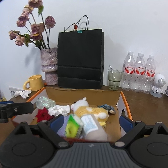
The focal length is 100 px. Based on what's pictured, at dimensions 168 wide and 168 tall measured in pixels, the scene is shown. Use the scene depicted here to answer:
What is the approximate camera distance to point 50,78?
1.971 ft

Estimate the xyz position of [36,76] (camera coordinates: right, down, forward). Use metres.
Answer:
(-0.320, -0.058, 0.593)

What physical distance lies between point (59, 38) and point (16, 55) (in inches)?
25.58

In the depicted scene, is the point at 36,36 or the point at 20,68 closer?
the point at 36,36

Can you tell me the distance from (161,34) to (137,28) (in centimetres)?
15.6

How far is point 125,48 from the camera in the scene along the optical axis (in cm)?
48.8

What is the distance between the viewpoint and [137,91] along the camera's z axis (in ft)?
1.67

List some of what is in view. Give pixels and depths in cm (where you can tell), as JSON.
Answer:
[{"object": "plush toy", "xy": [90, 110], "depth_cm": 27.3}, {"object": "glass", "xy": [114, 80]}, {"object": "green packet", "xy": [72, 127], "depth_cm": 21.4}]

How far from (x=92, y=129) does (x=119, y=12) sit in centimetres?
59.4

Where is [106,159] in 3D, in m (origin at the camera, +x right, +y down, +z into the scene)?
(0.011, 0.040, 0.038)

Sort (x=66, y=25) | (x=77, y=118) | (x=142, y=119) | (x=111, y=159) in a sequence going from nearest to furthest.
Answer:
(x=111, y=159), (x=77, y=118), (x=142, y=119), (x=66, y=25)

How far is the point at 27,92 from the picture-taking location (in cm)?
49.3

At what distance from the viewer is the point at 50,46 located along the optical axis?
2.100 feet

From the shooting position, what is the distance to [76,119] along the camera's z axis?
218mm

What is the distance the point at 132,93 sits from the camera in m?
0.49

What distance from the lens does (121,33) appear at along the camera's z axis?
0.47m

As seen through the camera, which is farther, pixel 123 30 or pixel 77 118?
pixel 123 30

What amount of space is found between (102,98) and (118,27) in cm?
41.6
